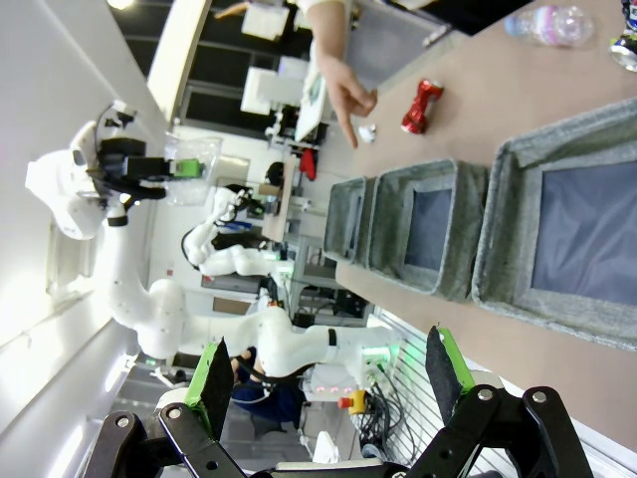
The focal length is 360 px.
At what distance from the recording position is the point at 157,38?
4252 millimetres

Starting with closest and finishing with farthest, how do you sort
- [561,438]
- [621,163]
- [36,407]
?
[561,438], [621,163], [36,407]

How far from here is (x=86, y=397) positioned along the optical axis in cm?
311.3

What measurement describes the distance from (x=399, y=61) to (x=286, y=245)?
1855 mm

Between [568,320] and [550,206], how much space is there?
149 millimetres

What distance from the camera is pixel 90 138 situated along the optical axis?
465 millimetres

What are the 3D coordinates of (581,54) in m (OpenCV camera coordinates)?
(0.358, -0.264, 0.343)

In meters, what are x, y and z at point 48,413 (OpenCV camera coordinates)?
(-2.221, 1.354, 2.199)

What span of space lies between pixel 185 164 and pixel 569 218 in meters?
0.520

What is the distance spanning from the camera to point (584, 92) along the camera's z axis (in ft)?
1.141

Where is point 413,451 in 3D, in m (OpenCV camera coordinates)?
(0.254, 0.526, 0.830)

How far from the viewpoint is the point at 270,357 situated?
3.109 ft

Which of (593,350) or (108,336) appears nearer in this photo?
(593,350)

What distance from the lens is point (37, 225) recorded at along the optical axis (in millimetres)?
2116

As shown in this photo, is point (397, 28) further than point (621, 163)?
Yes

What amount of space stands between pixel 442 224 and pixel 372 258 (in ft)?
0.610

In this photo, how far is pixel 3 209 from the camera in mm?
1637

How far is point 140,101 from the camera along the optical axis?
4279 mm

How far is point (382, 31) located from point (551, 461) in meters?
3.946

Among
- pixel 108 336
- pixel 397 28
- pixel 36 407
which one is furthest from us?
pixel 108 336

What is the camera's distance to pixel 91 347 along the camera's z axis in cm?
339.7

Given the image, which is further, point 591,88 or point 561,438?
point 591,88

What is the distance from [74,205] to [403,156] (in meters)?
0.725
